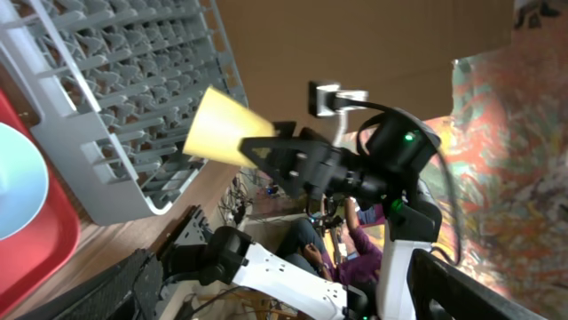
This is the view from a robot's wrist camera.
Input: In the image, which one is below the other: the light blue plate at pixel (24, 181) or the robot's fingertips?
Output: The robot's fingertips
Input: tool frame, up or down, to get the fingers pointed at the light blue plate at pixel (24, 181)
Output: Down
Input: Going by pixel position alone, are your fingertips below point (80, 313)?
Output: No
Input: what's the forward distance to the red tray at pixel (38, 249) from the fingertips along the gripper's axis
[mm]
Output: 183 millimetres
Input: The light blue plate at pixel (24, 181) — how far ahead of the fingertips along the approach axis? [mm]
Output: 192 millimetres
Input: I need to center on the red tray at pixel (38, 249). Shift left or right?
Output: Left
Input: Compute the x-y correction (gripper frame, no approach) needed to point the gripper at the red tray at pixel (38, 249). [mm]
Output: 289 millimetres left, 168 millimetres down
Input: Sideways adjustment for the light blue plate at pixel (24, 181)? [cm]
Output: 27.9 centimetres left
